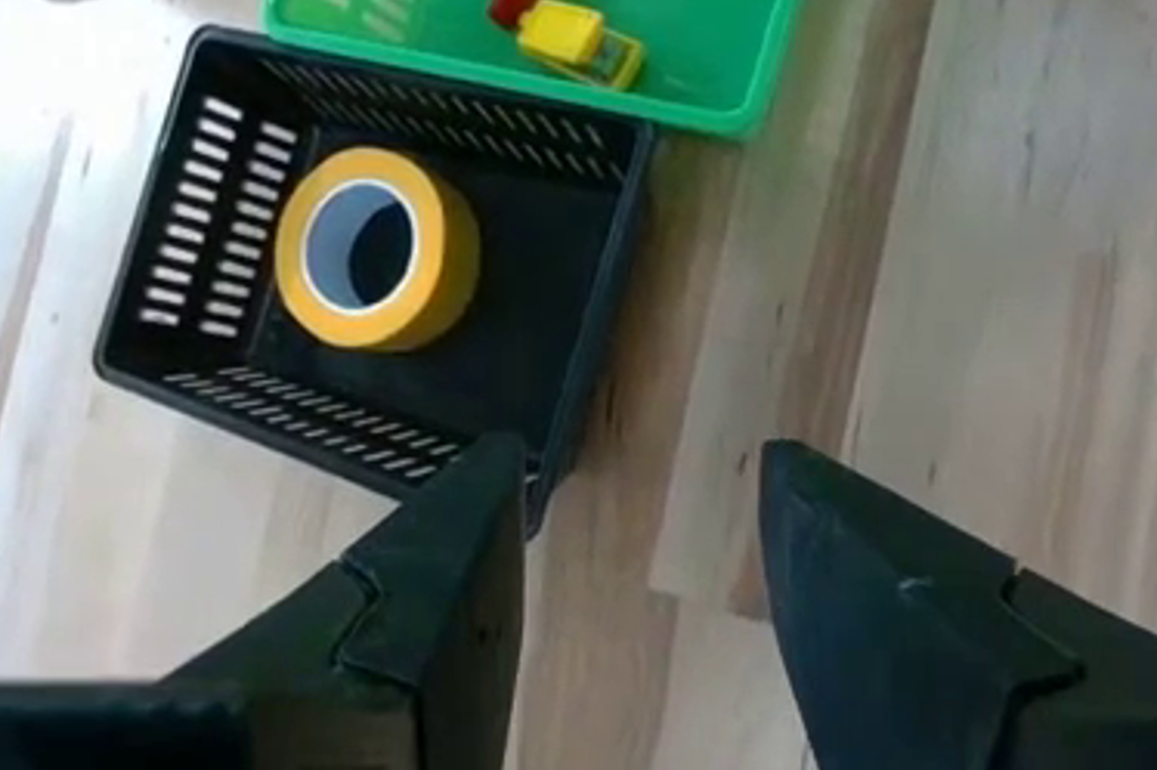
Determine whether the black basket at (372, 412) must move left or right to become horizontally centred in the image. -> right
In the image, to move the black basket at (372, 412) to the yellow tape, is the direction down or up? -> up
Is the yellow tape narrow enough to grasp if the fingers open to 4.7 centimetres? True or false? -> false
